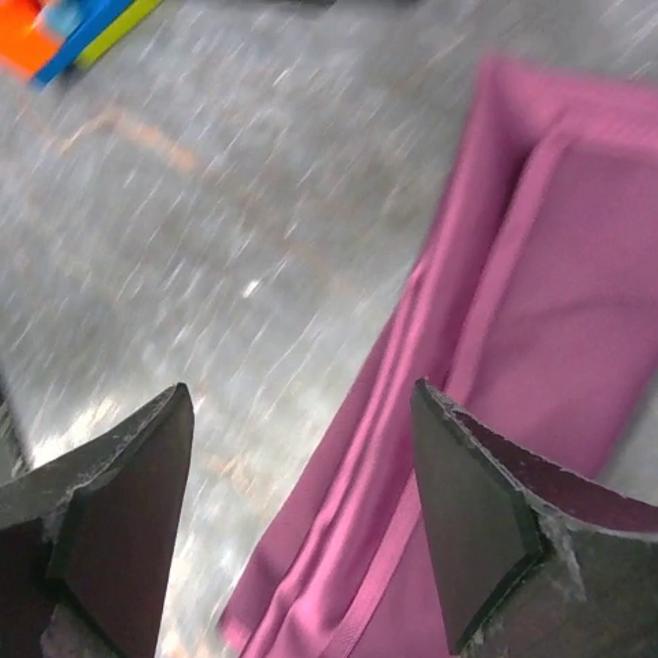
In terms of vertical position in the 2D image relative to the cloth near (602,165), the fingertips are further down.
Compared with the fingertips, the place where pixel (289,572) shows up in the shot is lower.
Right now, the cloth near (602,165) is 0.119 m from the gripper tips.
